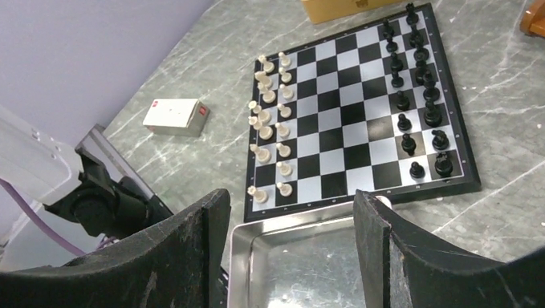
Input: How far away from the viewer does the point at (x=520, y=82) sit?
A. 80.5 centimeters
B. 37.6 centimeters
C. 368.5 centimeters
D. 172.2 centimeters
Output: B
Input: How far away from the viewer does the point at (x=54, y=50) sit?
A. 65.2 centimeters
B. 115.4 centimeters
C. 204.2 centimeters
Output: A
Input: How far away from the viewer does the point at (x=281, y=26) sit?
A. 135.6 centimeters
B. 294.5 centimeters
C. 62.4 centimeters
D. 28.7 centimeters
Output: C
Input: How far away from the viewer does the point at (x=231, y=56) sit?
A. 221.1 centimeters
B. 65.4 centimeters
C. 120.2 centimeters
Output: B
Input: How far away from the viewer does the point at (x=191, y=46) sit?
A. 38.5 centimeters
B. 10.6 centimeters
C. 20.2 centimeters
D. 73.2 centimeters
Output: D
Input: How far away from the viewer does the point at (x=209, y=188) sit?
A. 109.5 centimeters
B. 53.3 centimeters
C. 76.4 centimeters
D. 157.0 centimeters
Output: B
